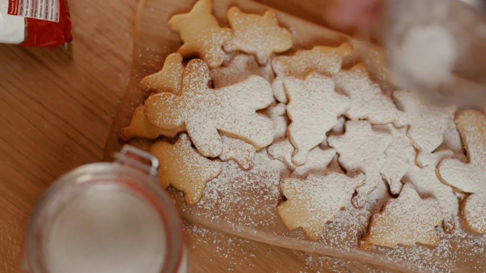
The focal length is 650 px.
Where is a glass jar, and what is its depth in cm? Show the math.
Pixel: (107, 221)
Opposite edges: (27, 233), (177, 211)
Size in pixels = √((177 - 27)² + (233 - 211)²) = 152 px
True size ≈ 10.1 cm
Distance = focal length × true size / size in pixels = 650 × 10.1 / 152 = 43.2 cm
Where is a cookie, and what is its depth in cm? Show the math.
Pixel: (215, 110)
Opposite edges: (145, 103), (271, 121)
Size in pixels = √((271 - 145)² + (121 - 103)²) = 127 px
True size ≈ 10.0 cm
Distance = focal length × true size / size in pixels = 650 × 10.0 / 127 = 51.2 cm
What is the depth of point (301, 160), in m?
0.517
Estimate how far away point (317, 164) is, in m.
0.529
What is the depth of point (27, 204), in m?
0.534
